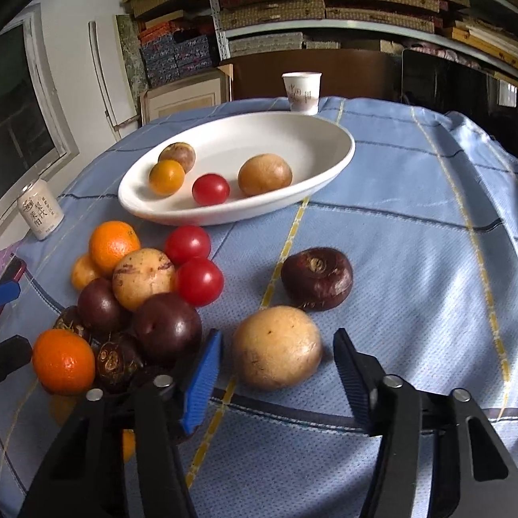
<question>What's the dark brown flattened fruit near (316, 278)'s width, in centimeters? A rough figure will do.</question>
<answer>4</answer>
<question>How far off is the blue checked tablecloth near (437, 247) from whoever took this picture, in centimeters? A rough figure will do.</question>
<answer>16</answer>
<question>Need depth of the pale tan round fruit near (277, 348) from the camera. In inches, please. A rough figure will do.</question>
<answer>4</answer>
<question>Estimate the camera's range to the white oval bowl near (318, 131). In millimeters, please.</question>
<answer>267</answer>
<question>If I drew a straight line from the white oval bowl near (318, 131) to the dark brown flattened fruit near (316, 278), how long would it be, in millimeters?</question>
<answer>223</answer>
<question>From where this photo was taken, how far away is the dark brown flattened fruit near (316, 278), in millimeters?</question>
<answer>134</answer>
